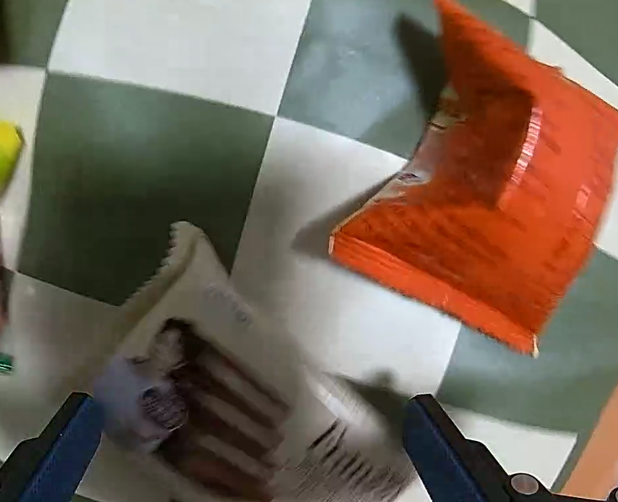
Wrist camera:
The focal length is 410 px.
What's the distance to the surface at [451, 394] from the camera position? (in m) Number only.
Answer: 0.140
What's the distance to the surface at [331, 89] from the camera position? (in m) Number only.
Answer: 0.123
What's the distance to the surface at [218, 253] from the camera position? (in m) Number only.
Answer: 0.126
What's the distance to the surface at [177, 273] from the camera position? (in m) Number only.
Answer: 0.124
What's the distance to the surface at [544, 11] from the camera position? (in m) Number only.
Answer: 0.125
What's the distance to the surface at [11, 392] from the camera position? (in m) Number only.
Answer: 0.122
